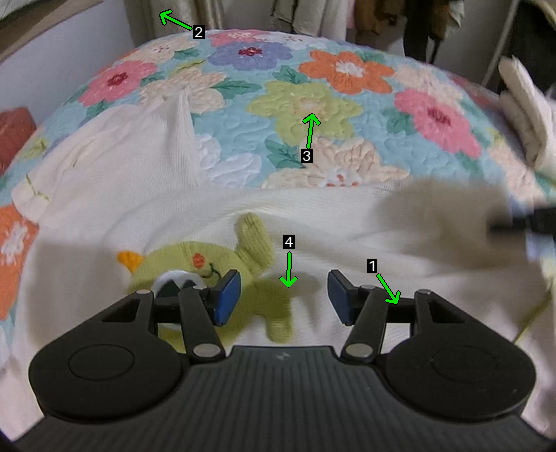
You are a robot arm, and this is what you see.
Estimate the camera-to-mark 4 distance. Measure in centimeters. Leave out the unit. 18.4
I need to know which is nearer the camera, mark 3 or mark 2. mark 3
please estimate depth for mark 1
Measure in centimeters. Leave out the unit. 9.2
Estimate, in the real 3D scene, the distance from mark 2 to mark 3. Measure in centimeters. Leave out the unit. 83.7
